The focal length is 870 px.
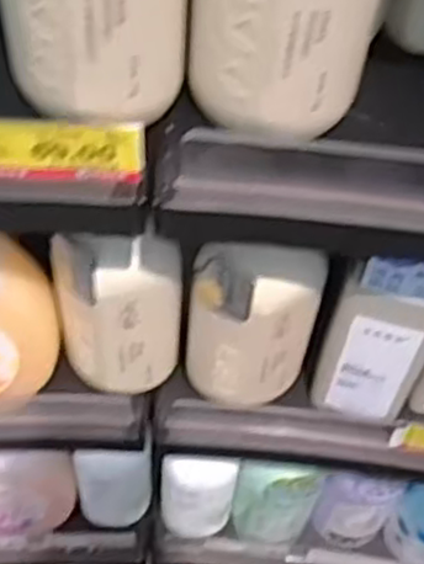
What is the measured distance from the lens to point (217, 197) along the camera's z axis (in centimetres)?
45.5

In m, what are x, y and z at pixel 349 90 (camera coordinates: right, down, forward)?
(0.071, -0.100, 0.444)

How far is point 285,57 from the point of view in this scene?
40.2 cm

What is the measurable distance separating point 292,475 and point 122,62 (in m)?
0.524

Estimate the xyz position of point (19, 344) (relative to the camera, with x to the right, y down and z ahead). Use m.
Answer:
(-0.141, 0.045, 0.647)

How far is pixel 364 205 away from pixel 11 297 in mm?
272

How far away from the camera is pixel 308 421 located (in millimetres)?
702

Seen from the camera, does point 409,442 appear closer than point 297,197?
No

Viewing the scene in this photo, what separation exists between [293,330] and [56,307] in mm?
175

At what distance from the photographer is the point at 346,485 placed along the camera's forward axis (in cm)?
86.5

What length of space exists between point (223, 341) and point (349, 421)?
0.485 ft

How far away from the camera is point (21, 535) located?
956 mm

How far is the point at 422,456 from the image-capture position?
2.299 ft

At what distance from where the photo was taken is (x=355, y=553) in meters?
0.979

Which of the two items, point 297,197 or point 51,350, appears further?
point 51,350

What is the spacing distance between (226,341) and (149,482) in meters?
0.387

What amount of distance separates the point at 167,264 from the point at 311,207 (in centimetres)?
15.6

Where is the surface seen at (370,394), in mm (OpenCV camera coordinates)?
(123, 87, 677)

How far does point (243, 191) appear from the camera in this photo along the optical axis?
457 millimetres

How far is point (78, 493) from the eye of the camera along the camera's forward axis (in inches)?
37.06
